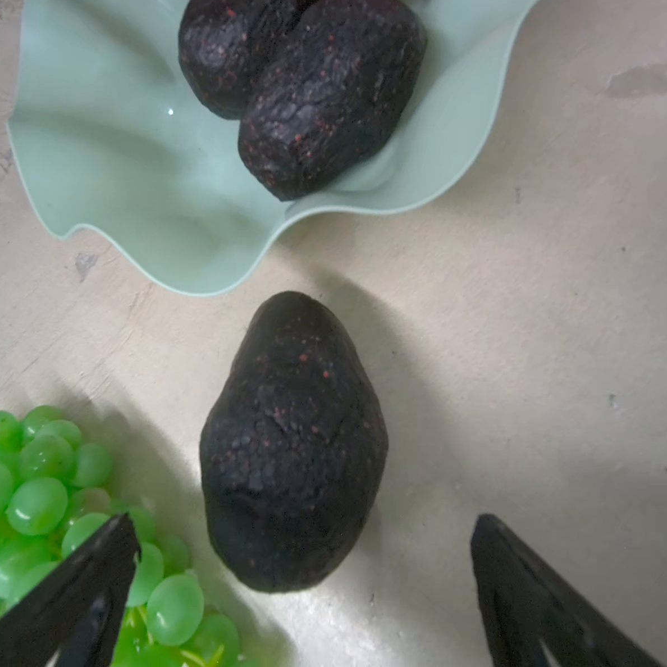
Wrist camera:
<question>Would you say the bowl at column 119, row 168 is left or right of the gripper?</question>
<answer>left</answer>
<question>Suppose you drive the end effector forward by 70 mm. Would you still come up short of the bowl at column 119, row 168? (yes/no)</question>
<answer>yes</answer>
